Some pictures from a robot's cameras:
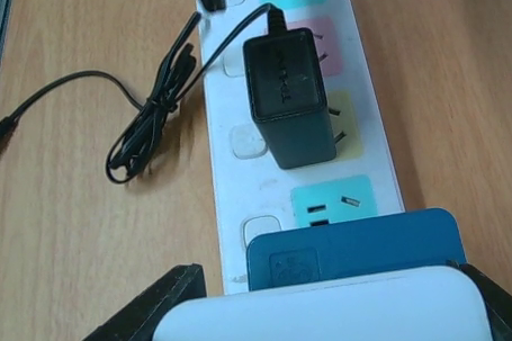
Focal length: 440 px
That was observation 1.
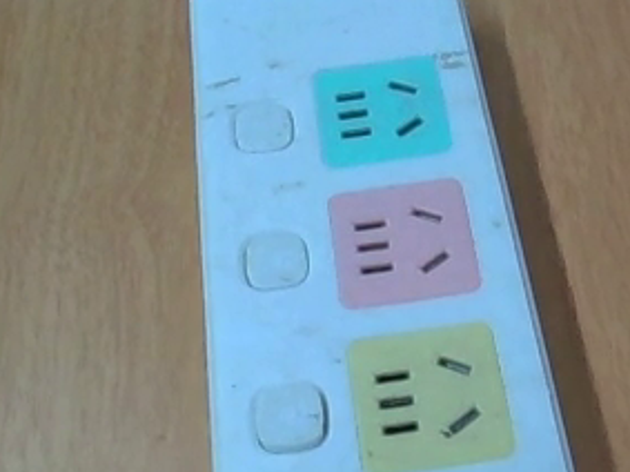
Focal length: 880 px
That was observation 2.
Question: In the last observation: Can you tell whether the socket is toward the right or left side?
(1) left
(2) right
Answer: 2

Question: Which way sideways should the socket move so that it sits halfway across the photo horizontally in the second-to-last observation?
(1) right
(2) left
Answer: 2

